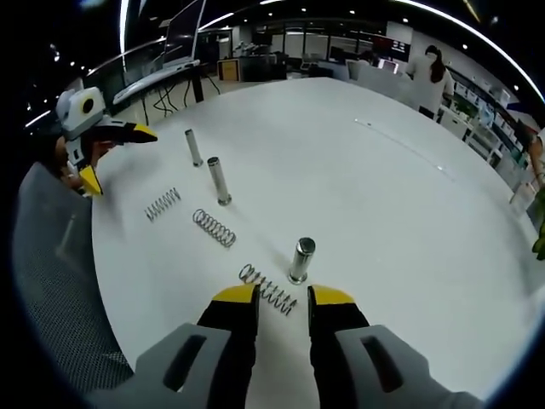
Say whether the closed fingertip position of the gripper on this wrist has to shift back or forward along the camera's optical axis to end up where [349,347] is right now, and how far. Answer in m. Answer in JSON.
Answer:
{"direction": "back", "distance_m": 0.080}

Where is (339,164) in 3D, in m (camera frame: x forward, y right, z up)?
(0.254, 0.090, 0.064)

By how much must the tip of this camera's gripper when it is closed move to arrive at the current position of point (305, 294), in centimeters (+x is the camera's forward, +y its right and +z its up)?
(1.3, 1.8, -1.1)

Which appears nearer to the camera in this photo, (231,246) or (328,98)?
(231,246)

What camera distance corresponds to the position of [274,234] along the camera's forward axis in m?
0.18

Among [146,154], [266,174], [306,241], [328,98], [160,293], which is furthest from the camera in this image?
[328,98]

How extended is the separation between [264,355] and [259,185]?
7.29 inches

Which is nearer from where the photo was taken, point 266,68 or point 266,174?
point 266,174

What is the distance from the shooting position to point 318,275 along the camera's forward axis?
0.15m

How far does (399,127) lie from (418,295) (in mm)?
472

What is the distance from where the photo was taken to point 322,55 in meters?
3.56

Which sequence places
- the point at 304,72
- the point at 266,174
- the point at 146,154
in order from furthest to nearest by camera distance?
the point at 304,72 → the point at 146,154 → the point at 266,174

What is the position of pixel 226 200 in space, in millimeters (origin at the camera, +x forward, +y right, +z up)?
(199, -61, 8)

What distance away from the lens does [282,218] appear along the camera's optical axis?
0.621 ft

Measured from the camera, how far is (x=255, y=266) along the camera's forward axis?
15.5cm

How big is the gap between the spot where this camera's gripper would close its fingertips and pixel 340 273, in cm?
5.7

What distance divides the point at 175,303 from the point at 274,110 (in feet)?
1.43

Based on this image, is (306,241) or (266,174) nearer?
(306,241)

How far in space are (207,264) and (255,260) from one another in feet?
0.15

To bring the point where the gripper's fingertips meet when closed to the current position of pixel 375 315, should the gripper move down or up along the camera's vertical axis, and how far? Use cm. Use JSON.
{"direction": "down", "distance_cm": 3.3}

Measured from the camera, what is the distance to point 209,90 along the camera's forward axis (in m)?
3.33

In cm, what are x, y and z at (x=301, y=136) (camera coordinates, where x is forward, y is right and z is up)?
(30.8, 4.1, 12.9)

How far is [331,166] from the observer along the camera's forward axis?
251 mm

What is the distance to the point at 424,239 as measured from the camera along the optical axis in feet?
0.55

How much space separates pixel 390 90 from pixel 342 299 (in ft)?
4.21

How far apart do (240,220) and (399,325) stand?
19.4cm

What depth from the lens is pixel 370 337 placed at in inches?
1.94
